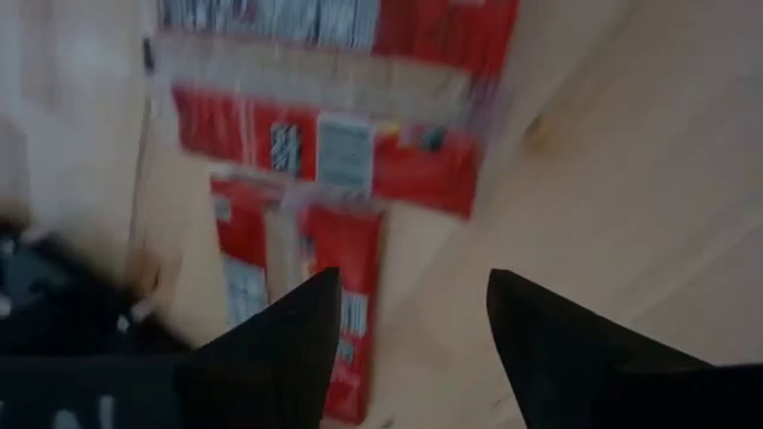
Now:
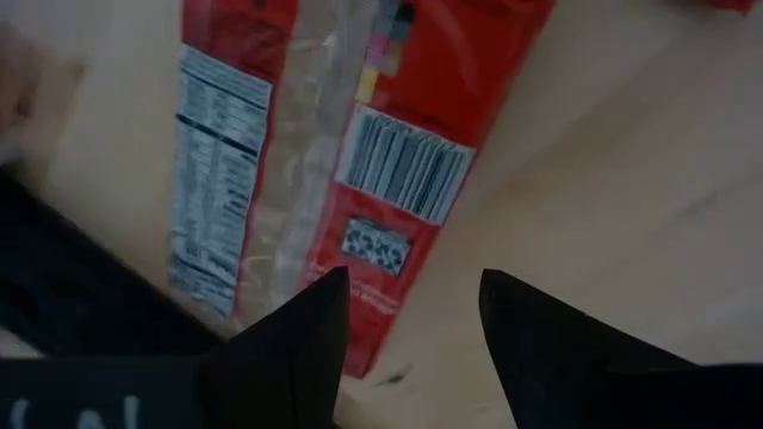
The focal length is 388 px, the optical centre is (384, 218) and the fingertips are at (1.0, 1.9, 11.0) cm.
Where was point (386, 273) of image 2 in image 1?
[345, 361]
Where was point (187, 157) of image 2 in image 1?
[236, 306]
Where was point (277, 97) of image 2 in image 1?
[267, 275]
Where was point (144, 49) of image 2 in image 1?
[205, 252]
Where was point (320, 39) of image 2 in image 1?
[279, 251]
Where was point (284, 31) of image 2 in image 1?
[262, 247]
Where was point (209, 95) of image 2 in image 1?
[238, 278]
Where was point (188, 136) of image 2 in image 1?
[234, 293]
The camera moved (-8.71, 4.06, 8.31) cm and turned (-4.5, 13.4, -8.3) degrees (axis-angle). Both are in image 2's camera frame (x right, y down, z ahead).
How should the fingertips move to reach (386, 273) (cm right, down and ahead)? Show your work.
Same point in image 1: (345, 361)
Lens distortion: small
Corrected for the turn = (345, 361) rotated by (4.5, -13.4, 8.3) degrees = (233, 321)
Shift in x = 233 - 386 = -153 px
Pixels from centre = 233 - 384 = -151 px
Depth = (focal length * move right - pixels from centre * move ahead) / shift = (388 * (-8.71) - (-151) * 8.31) / (-153) = (-3379.48 - (-1254.81)) / (-153) = -2124.67 / (-153) = 13.9 cm
Right of the camera = (x - centre x) * depth / focal length = (386 - 384) * 13.9 / 388 = 0.1 cm
Down from the camera = (y - centre y) * depth / focal length = (273 - 218) * 13.9 / 388 = 2.0 cm
Offset = (right, down, depth) - fingertips = (0.1, 2.0, 13.9) - (1.0, 1.9, 11.0) = (-0.9, 0.1, 2.9) cm
Between the fingers? no
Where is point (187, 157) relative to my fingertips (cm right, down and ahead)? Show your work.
Same point in image 1: (236, 306)
Lens distortion: small
Corrected for the turn = (236, 306) rotated by (4.5, -13.4, 8.3) degrees = (112, 252)
Shift in y = 252 - 157 = 95 px
Pixels from centre = 252 - 218 = 34 px
Depth = (focal length * move down - pixels from centre * move ahead) / shift = (388 * 4.06 - 34 * 8.31) / 95 = (1575.28 - 282.54) / 95 = 1292.74 / 95 = 13.6 cm
Right of the camera = (x - centre x) * depth / focal length = (187 - 384) * 13.6 / 388 = -6.9 cm
Down from the camera = (y - centre y) * depth / focal length = (157 - 218) * 13.6 / 388 = -2.1 cm
Offset = (right, down, depth) - fingertips = (-6.9, -2.1, 13.6) - (1.0, 1.9, 11.0) = (-7.9, -4.0, 2.6) cm
Between the fingers? no
